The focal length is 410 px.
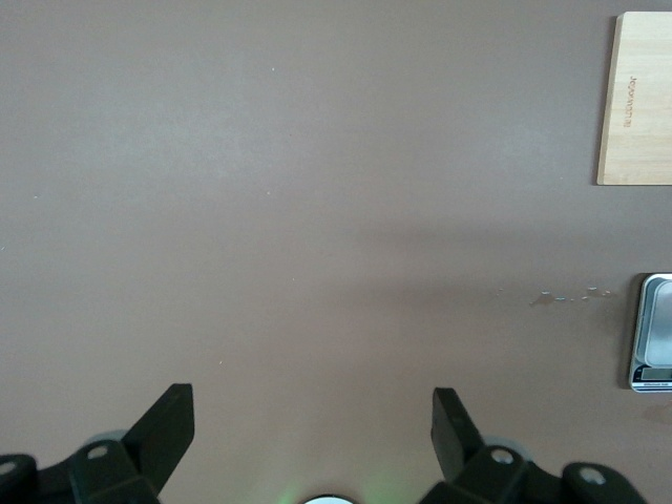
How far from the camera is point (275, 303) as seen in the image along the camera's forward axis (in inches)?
25.52

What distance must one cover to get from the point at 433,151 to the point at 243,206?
0.980ft

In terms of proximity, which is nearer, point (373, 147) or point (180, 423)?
point (180, 423)

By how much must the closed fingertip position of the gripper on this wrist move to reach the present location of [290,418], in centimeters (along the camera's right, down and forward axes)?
(-7.3, 21.2, 52.2)

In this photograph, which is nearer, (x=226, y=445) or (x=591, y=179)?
(x=591, y=179)

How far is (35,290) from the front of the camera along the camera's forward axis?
0.63m

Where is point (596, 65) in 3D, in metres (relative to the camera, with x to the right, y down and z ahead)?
(0.380, -0.282, 0.595)

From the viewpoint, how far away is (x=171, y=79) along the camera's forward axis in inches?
22.82

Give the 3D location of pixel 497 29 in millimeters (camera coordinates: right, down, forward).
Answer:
(228, -327, 582)

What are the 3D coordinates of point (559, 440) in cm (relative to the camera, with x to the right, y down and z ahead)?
(38.8, 32.5, 71.3)

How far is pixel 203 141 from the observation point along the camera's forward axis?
1.961 feet

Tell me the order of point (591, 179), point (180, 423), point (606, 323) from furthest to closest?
1. point (606, 323)
2. point (591, 179)
3. point (180, 423)

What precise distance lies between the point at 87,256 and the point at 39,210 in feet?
0.31

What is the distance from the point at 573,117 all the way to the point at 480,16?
20.4cm

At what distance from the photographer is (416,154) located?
2.007ft

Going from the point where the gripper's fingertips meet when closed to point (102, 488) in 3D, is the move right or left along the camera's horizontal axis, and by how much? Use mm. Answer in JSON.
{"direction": "left", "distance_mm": 47}

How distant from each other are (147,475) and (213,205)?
0.53 m

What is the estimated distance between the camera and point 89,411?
2.204 feet

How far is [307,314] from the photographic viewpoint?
2.143ft

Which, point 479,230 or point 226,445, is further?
point 226,445

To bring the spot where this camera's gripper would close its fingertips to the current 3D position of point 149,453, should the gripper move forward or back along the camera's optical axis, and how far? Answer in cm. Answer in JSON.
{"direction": "back", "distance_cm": 4.5}

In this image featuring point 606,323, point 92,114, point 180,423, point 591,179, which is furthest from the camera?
point 606,323

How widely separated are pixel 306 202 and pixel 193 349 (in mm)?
300

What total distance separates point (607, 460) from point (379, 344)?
473 mm

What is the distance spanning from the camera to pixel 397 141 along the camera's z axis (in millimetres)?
607

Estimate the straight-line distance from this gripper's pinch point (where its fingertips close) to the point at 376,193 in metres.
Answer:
0.49

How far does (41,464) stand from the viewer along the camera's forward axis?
0.69 meters
